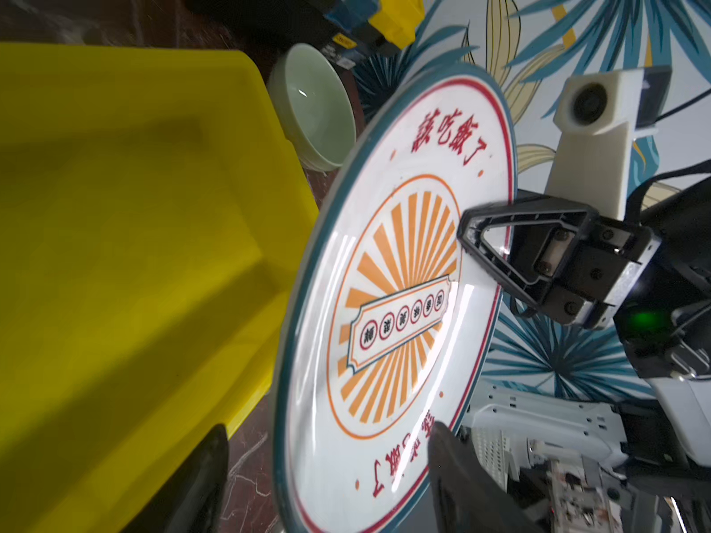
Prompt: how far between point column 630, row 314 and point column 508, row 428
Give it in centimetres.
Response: 25.4 cm.

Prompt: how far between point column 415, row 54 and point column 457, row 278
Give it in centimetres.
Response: 62.3 cm.

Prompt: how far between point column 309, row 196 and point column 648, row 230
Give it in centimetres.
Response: 25.6 cm.

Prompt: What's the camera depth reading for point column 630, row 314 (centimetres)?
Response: 27.6 cm.

